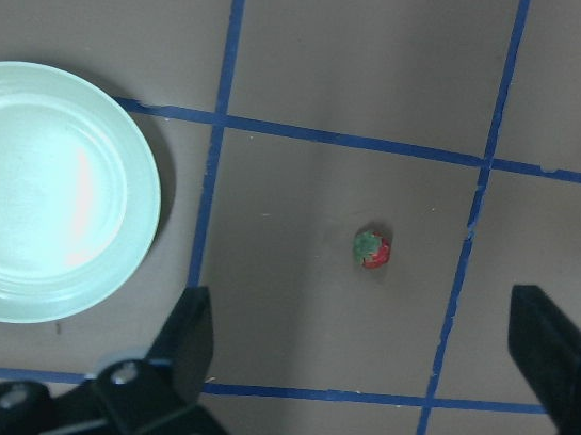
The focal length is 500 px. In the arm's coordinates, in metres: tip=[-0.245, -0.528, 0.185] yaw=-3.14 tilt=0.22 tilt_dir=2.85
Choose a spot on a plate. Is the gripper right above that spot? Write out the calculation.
Plate: pixel (66, 187)
Where the gripper would land: (283, 152)
Gap right in the image ≈ -0.154 m
Gap up in the image ≈ -0.017 m
Image right, in the arm's axes = (cos(yaw), sin(yaw)) = (cos(-3.14), sin(-3.14)) = (-1.000, -0.002)
Image up, in the arm's axes = (-sin(yaw), cos(yaw)) = (0.002, -1.000)
Move = gap right * image right + gap up * image up = -0.154 * (-1.000, -0.002) + (-0.017) * (0.002, -1.000) = (0.154, 0.017) m
New position = tip + move = (-0.245, -0.528) + (0.154, 0.017) = (-0.091, -0.511) m
Distance to move = sqrt(0.154^2 + 0.017^2) = 0.155 m
Lined up (within 0.02 m)? 0.155 >= 0.02, so no
